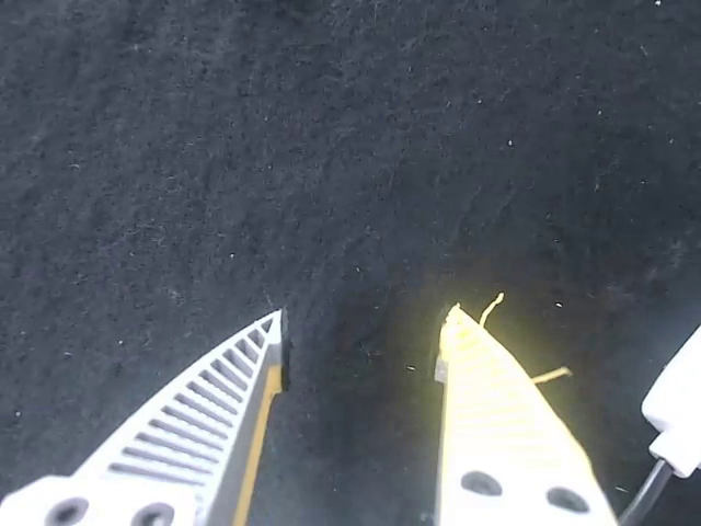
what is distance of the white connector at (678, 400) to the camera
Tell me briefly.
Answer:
The camera is separated from the white connector at (678, 400) by 15.1 cm.
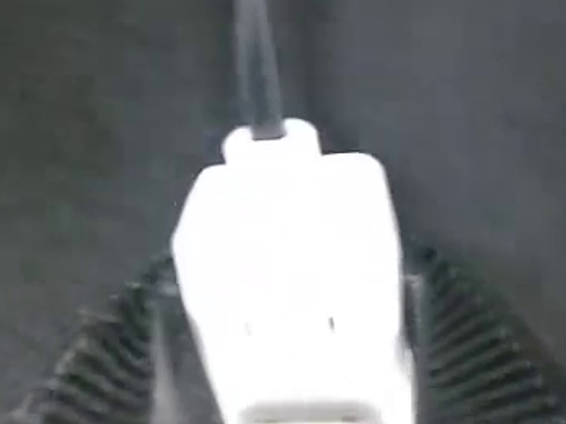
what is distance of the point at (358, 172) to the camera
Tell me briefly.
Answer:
The camera is separated from the point at (358, 172) by 10.7 cm.
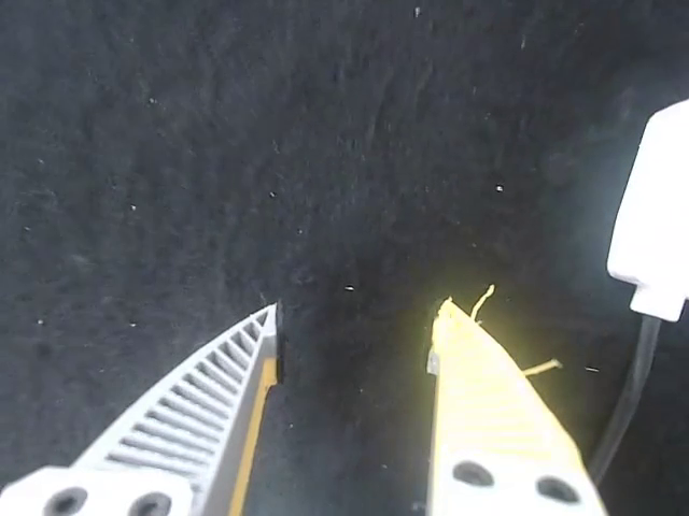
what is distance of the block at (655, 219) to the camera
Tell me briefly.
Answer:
The camera is separated from the block at (655, 219) by 12.9 cm.
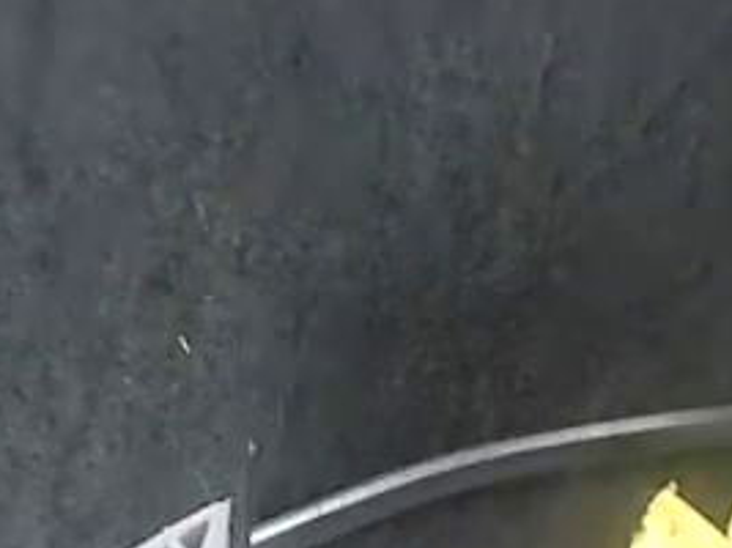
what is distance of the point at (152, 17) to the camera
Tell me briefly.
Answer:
The camera is separated from the point at (152, 17) by 13.1 cm.
